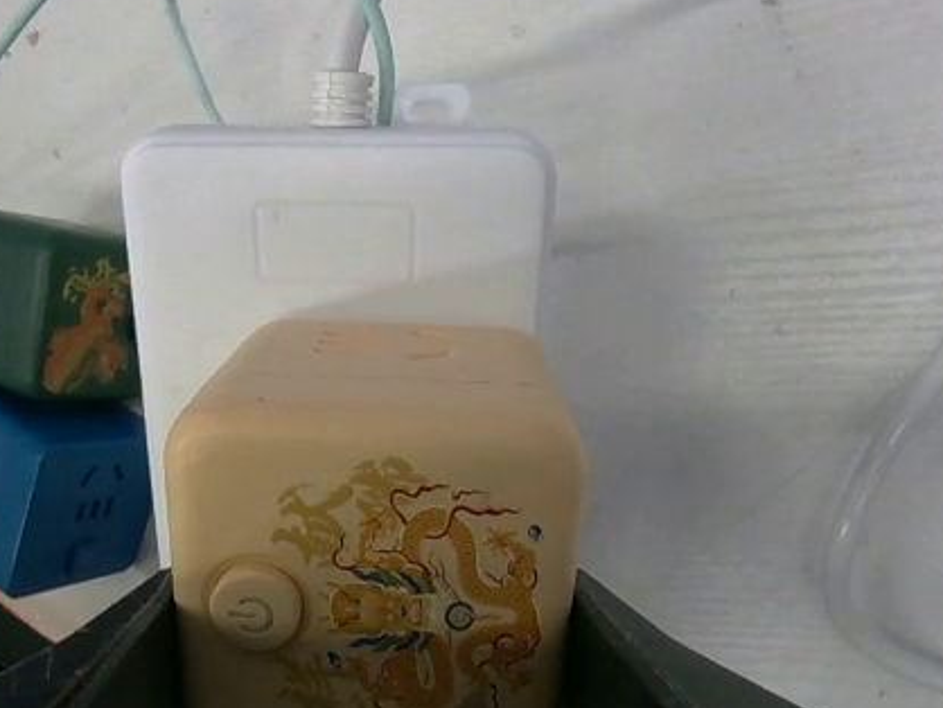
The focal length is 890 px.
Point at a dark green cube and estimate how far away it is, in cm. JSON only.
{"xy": [34, 298], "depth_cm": 28.0}
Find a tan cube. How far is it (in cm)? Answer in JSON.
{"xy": [375, 479], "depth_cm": 11.4}
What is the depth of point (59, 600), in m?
0.372
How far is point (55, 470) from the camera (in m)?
0.291
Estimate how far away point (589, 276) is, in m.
0.245
